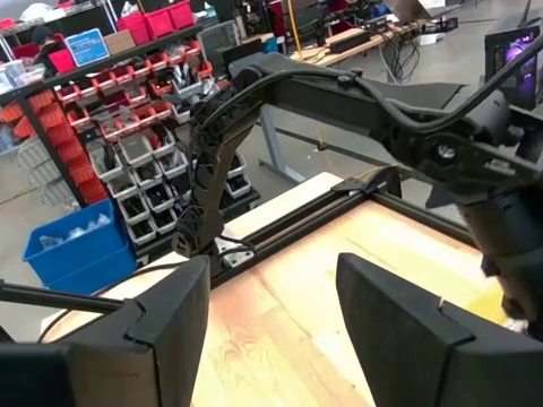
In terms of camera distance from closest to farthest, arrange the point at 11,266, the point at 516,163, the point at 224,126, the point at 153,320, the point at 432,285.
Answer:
1. the point at 153,320
2. the point at 516,163
3. the point at 224,126
4. the point at 432,285
5. the point at 11,266

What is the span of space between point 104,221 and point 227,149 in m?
2.09

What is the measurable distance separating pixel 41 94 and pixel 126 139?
2.116 feet

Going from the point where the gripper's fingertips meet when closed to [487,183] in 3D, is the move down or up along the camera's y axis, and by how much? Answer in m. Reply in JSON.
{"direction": "up", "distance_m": 0.033}

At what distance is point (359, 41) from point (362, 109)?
251.9 cm

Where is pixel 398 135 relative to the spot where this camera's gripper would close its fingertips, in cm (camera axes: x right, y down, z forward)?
(9.9, -7.3, 18.9)

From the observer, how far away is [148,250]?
2.24 m

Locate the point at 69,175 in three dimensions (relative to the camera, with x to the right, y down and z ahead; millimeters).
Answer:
(-1362, -187, 2334)

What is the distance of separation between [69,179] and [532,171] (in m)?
2.59

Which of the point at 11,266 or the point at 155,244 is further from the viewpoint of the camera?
the point at 11,266

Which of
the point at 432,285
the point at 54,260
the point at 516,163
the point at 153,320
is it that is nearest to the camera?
the point at 153,320

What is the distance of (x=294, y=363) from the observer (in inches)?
20.00

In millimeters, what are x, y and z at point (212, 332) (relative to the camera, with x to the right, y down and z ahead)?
(-99, 213, 591)

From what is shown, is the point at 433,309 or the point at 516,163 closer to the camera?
the point at 433,309

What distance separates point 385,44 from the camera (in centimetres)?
268.2

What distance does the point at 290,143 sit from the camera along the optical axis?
3444mm

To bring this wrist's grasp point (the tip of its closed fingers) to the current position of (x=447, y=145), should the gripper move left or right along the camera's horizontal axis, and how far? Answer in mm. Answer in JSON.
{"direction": "right", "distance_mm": 127}

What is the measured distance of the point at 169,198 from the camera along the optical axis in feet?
7.43

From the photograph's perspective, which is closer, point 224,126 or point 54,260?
point 224,126

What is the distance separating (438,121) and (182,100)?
6.622ft

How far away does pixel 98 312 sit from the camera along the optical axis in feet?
1.94

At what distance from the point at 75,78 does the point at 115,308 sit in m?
1.76

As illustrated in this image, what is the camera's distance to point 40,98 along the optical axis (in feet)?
6.97

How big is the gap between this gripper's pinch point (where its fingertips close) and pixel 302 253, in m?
0.60

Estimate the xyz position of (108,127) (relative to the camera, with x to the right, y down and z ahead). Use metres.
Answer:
(-0.963, -0.449, 2.062)

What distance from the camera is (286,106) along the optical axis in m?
0.35

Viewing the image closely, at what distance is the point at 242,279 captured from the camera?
2.245ft
